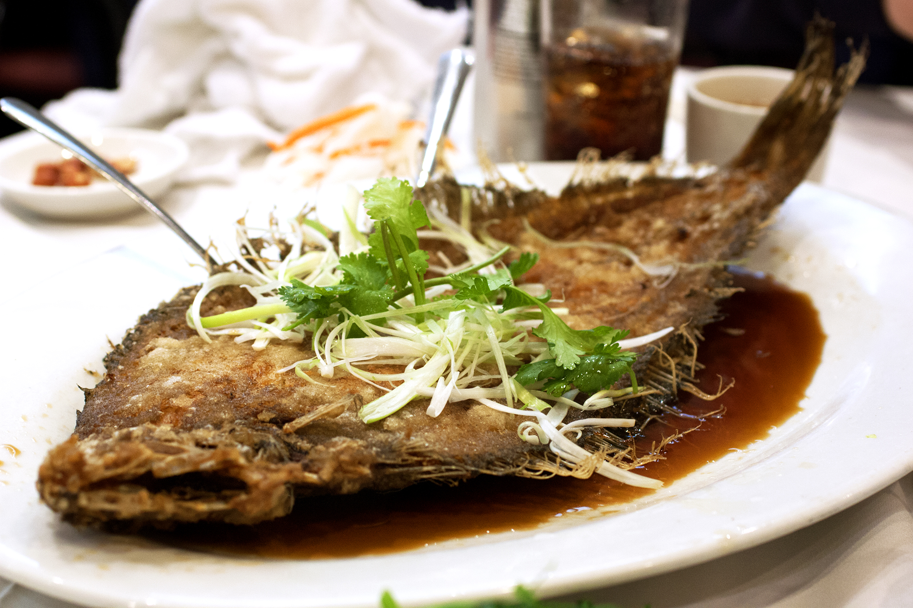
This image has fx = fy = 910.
Q1. So how far away from us is the white ceramic cup in this picture? Use centimeters. No need to be exact. Spell it out.
A1. Forty-four centimetres

Q2. So how far away from us is the fried flounder in this picture? Use centimeters. No need to be exact. Spell it out.
A2. Twenty-eight centimetres

Q3. So how far away from us is the iced dark beverage in this picture? Use centimeters. No need to be exact. Spell it out.
A3. Forty-five centimetres

Q4. So how far away from us is the metal serving utensil at (443, 105) in this picture? Use centimeters. No need to be exact. Spell it out.
A4. Forty-three centimetres

